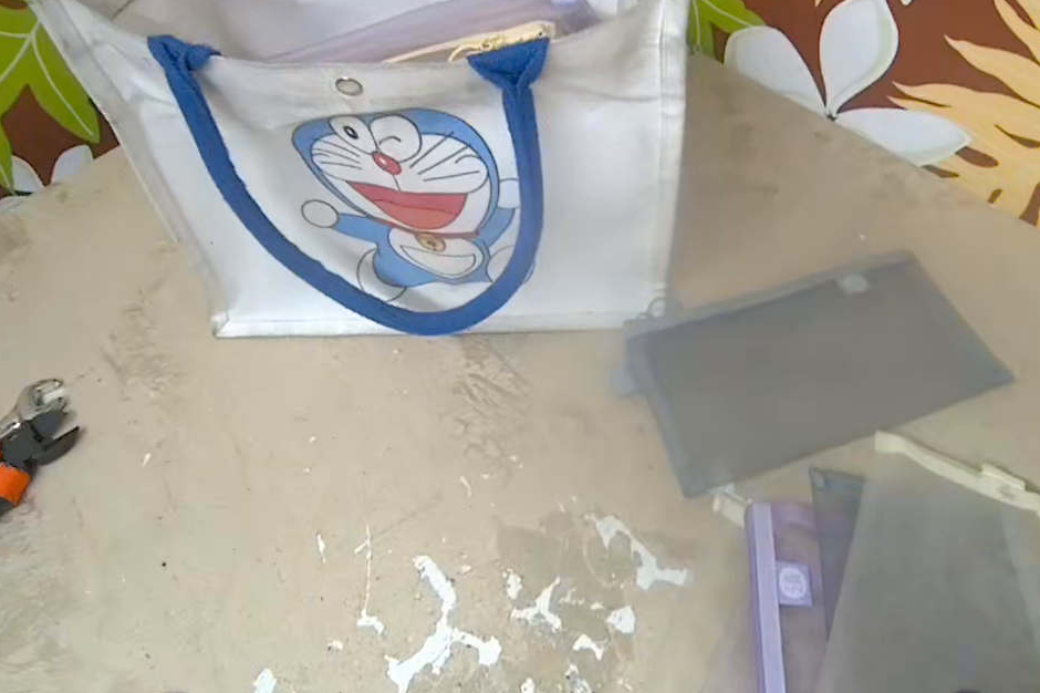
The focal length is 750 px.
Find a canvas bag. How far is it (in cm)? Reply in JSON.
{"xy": [513, 153], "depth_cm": 36.6}
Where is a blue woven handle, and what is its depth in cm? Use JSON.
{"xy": [513, 64], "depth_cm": 32.9}
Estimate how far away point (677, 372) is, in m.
0.490
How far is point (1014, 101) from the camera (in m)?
0.550
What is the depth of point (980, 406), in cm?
47.8
